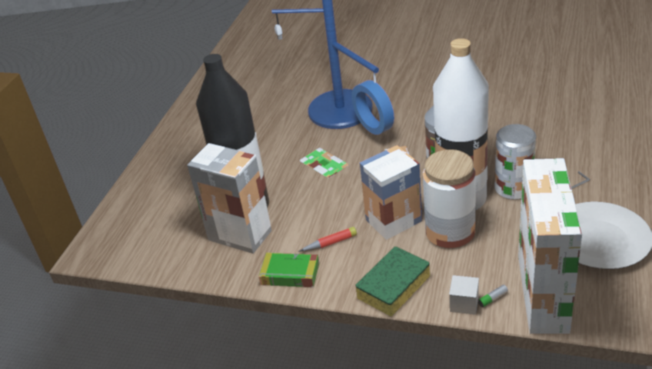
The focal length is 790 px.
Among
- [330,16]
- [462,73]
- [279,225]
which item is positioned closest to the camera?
[462,73]

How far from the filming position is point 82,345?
2.206 meters

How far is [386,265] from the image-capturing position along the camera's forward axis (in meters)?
1.261

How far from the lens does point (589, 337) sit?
3.765 feet

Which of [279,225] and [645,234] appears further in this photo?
[279,225]

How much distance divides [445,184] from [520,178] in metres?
0.197

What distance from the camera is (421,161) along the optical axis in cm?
151.2

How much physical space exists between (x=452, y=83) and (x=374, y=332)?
3.440ft

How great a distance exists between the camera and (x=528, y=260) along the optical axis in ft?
3.753

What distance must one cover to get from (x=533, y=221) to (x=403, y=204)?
0.974 ft

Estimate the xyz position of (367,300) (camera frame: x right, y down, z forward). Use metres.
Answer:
(0.064, 0.182, 1.237)

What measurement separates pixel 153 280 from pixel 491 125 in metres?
0.722

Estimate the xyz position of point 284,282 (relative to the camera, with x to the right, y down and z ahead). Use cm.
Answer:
(-6.8, 16.0, 128.8)

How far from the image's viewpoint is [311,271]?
1.283m

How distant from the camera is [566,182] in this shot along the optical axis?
111.3cm

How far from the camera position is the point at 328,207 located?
1436mm

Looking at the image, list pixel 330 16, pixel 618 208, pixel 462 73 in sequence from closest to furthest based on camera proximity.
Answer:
pixel 462 73
pixel 618 208
pixel 330 16

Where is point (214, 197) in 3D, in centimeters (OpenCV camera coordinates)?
(-18.5, 2.1, 131.5)

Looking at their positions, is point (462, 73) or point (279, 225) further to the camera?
point (279, 225)

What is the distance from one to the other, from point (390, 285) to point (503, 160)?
0.309m

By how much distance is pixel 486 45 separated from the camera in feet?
5.961

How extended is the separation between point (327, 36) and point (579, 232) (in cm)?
71.1
